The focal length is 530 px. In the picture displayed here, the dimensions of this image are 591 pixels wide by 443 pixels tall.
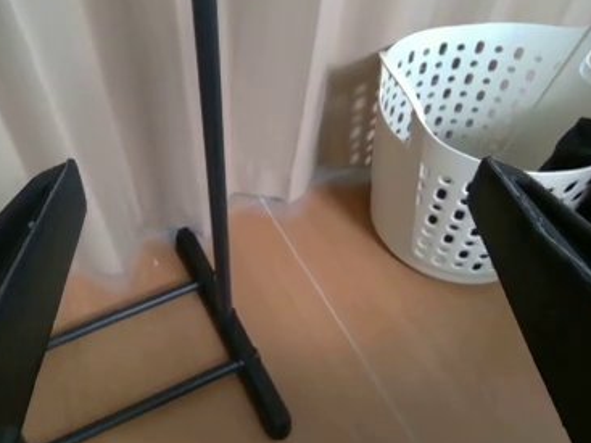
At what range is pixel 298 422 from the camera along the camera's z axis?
0.827 metres

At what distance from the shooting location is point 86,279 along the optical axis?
37.73 inches

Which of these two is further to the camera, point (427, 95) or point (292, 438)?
point (427, 95)

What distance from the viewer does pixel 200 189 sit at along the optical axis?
91.7 cm

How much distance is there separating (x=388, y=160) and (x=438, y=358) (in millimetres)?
337

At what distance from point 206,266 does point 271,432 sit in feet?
1.013

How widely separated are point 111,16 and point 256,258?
0.518m

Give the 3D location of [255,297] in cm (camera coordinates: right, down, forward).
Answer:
(-7.6, 13.6, 96.4)

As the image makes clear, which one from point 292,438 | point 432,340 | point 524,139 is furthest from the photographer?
point 524,139

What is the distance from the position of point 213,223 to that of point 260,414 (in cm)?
32.3

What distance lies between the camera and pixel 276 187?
104.4 centimetres

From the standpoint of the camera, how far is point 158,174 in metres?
0.890

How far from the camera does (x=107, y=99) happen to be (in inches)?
30.13

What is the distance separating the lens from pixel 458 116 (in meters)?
1.114

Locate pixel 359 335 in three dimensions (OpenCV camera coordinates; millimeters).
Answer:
(106, 194, 931)

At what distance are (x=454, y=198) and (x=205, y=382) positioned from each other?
0.474 m

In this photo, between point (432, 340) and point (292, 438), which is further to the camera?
point (432, 340)

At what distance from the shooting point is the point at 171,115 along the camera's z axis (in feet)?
2.556

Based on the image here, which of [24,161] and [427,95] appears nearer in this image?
[24,161]

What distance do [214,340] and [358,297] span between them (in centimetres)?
26.8

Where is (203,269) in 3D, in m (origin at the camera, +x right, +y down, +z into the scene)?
(-0.169, 0.087, 0.956)

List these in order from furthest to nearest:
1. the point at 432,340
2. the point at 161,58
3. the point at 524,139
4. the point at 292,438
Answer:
1. the point at 524,139
2. the point at 432,340
3. the point at 292,438
4. the point at 161,58

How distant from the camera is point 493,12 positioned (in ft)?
3.180
